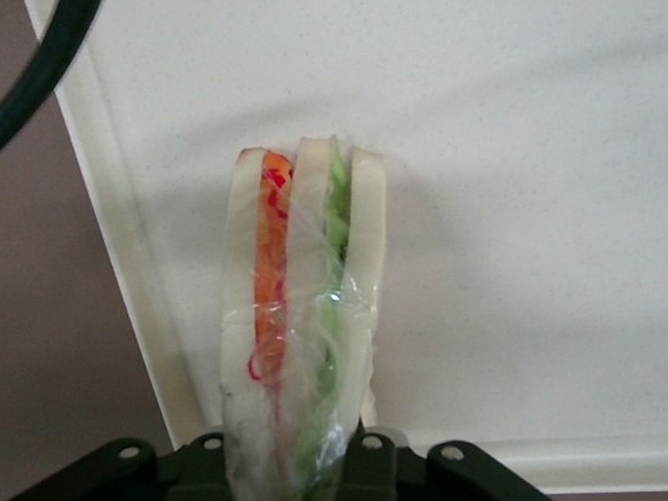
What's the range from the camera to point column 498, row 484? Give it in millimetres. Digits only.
92

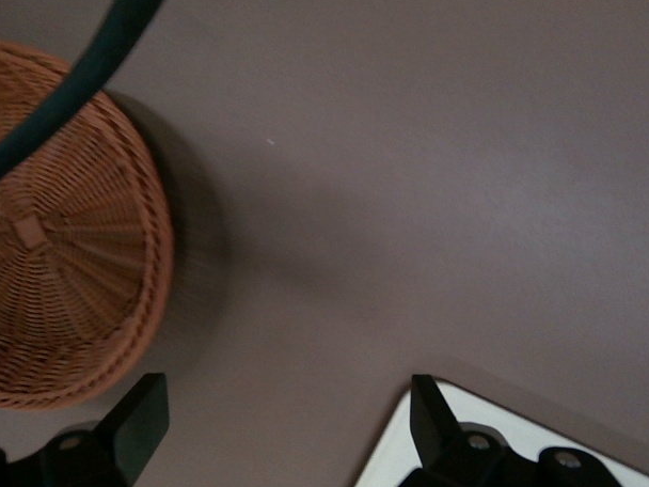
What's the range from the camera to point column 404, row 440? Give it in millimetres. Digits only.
356

